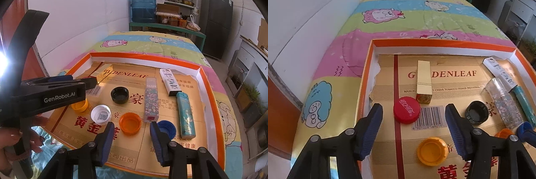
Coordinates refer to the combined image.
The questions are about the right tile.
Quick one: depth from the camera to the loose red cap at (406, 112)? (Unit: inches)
5.2 in
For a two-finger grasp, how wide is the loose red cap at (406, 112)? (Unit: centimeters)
2.9 cm
